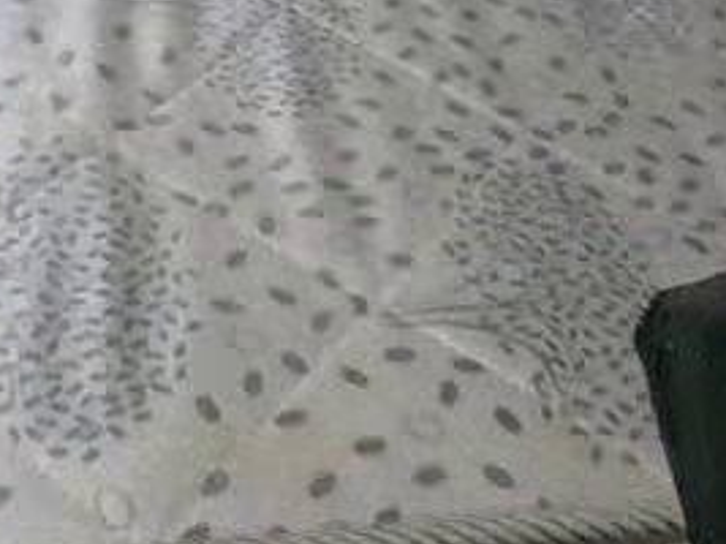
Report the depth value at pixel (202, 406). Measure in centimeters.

28.3

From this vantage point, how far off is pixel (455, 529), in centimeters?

28.0

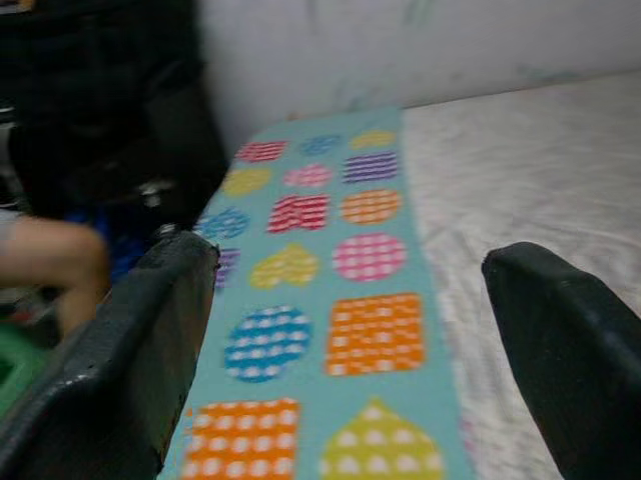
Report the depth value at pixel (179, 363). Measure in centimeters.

7.8

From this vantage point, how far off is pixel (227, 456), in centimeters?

47.1

